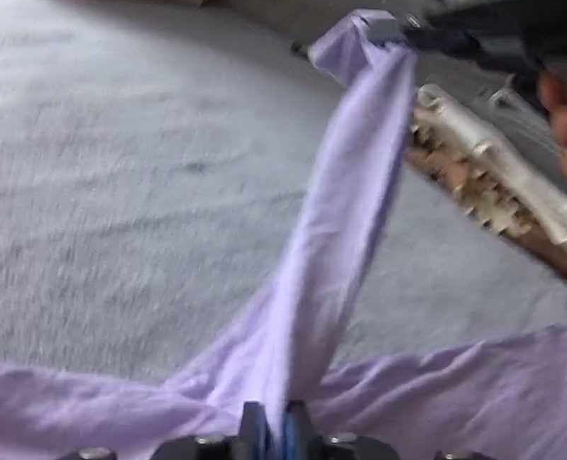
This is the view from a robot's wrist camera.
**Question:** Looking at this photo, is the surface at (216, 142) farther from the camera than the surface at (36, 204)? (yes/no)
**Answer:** yes

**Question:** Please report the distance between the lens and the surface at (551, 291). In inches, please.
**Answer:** Depth: 19.0 inches.

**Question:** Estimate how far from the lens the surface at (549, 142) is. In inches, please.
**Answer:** Estimated at 21.2 inches.

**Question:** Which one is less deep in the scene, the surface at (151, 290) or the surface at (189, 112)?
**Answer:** Pretty sure it's the surface at (151, 290).

